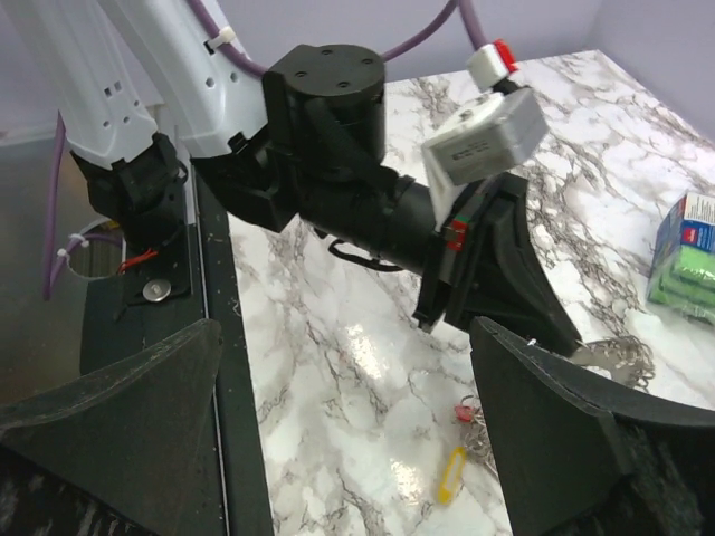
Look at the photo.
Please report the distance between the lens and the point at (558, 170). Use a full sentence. By my estimate, the point at (558, 170) is 61 cm from the camera.
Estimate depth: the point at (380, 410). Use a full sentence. Relative to the camera, the point at (380, 410) sits at a depth of 41 cm.
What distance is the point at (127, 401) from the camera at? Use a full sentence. The point at (127, 401) sits 9 cm from the camera.
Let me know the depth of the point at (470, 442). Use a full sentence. From the viewpoint of this photo, the point at (470, 442) is 39 cm away.
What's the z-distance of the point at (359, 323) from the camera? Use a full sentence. The depth of the point at (359, 323) is 46 cm.
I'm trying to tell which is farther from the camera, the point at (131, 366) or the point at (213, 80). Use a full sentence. Of the two, the point at (131, 366) and the point at (213, 80), the farther is the point at (213, 80).
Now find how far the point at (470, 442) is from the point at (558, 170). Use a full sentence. In the real scene, the point at (558, 170) and the point at (470, 442) are separated by 41 cm, point to point.
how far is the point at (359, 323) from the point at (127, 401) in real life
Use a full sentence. Measured in 3D, the distance from the point at (127, 401) to the point at (359, 323) is 38 cm.
